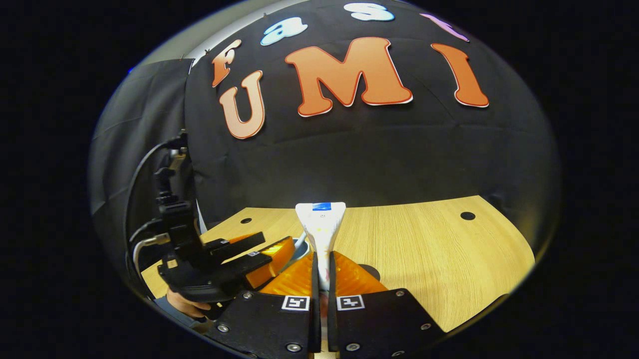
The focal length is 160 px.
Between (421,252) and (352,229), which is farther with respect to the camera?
(352,229)

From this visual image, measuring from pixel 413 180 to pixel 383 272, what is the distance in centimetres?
32.5

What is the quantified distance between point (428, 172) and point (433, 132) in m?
0.138

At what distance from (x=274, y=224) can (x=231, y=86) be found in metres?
0.693

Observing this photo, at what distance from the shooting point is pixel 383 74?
0.309m

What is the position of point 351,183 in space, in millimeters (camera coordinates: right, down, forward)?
(96, -3, 512)

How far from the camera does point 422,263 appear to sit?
0.227m

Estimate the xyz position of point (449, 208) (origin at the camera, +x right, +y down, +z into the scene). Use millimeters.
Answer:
(392, 82, 366)

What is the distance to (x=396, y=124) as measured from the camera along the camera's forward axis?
1.233 feet

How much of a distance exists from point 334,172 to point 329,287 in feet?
1.474

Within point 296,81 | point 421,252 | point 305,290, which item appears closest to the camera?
point 305,290

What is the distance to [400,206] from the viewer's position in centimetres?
46.9

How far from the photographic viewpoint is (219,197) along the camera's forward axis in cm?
71.5

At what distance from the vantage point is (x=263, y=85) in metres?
0.443

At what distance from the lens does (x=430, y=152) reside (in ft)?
1.224

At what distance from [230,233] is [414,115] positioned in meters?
0.730

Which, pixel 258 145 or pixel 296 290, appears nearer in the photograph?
pixel 296 290

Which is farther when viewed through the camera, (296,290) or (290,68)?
(290,68)

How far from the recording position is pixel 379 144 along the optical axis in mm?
421

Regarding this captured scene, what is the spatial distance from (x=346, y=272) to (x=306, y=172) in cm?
46.8

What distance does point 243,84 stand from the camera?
0.465 meters

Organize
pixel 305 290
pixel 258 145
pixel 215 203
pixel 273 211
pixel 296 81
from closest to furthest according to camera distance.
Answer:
pixel 305 290
pixel 296 81
pixel 258 145
pixel 273 211
pixel 215 203

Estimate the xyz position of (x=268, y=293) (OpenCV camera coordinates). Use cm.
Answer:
(-3.0, 7.2, 6.7)
